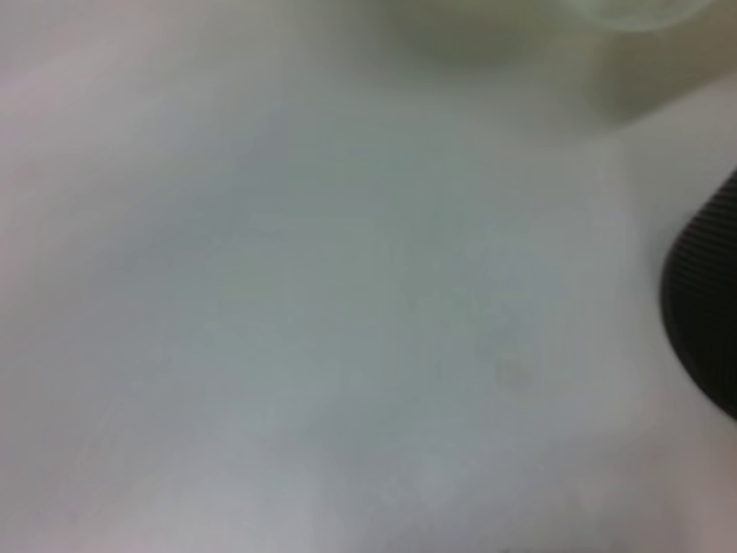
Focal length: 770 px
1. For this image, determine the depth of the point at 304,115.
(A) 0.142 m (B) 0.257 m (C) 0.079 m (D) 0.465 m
B
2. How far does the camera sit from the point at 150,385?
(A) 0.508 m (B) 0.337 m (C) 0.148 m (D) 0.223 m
D
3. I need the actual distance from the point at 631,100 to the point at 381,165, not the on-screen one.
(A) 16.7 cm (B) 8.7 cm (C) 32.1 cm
B
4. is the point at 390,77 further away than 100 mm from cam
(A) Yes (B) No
A
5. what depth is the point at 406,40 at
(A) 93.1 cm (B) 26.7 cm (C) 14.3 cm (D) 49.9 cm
B
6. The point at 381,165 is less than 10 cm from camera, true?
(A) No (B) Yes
A
